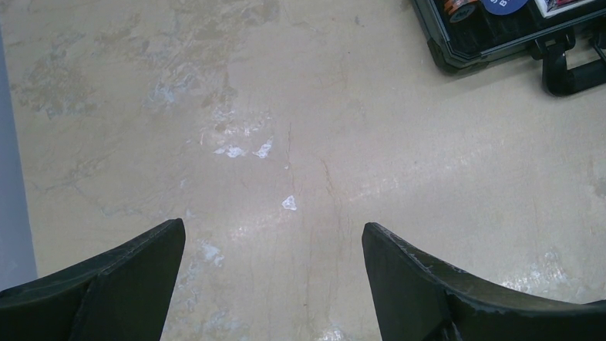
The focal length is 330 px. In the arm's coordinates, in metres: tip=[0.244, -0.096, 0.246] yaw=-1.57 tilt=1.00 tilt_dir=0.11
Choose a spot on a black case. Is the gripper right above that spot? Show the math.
Black case: pixel (483, 39)
Going straight down, the gripper lands at: (313, 225)
Gap right in the picture ≈ 0.186 m
Gap up in the picture ≈ 0.200 m
Picture right, in the arm's axes = (cos(yaw), sin(yaw)) = (cos(-1.57), sin(-1.57)) = (0.001, -1.000)
Picture up, in the arm's axes = (-sin(yaw), cos(yaw)) = (1.000, 0.001)
Move = gap right × picture right + gap up × picture up = 0.186 × (0.001, -1.000) + 0.200 × (1.000, 0.001) = (0.200, -0.186) m
New position = tip + move = (0.244, -0.096) + (0.200, -0.186) = (0.444, -0.282) m
Distance to move = √(0.200² + (-0.186)²) = 0.273 m
Lined up (within 0.02 m)? 0.273 ≥ 0.02, so no
